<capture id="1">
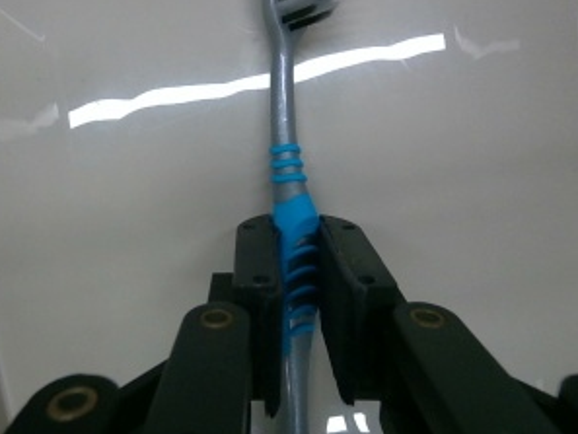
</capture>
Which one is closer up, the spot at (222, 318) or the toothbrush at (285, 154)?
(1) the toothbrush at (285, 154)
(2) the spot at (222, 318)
(2)
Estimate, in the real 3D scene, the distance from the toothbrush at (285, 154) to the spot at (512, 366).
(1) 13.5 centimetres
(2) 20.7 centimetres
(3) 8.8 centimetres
(3)
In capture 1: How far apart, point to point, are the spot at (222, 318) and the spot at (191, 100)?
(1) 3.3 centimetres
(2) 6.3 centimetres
(2)
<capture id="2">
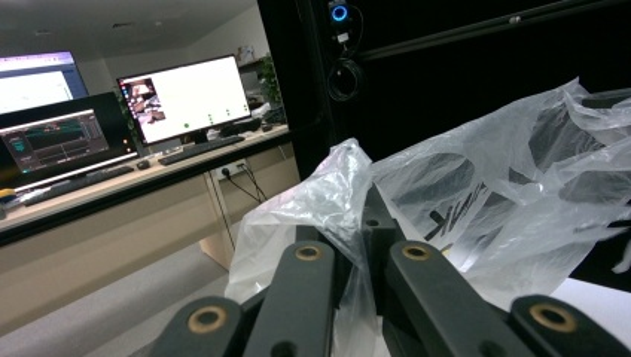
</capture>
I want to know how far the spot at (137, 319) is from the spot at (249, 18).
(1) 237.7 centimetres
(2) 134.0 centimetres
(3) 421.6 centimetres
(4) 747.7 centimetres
(3)
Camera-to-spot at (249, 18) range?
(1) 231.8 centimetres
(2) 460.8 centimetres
(2)
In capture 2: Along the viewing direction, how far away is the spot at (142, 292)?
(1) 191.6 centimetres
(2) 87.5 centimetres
(1)
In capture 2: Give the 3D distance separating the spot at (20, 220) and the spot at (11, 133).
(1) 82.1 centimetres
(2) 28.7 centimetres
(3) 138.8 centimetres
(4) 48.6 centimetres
(1)
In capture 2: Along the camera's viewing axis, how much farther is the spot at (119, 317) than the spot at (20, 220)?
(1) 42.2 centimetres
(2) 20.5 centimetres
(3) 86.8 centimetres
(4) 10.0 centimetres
(3)
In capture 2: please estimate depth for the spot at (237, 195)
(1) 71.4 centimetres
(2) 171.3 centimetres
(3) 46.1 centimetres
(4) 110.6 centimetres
(2)
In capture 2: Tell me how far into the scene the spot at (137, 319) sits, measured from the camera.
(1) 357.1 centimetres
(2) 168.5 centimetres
(2)
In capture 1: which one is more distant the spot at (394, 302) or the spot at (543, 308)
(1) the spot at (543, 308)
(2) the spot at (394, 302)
(1)
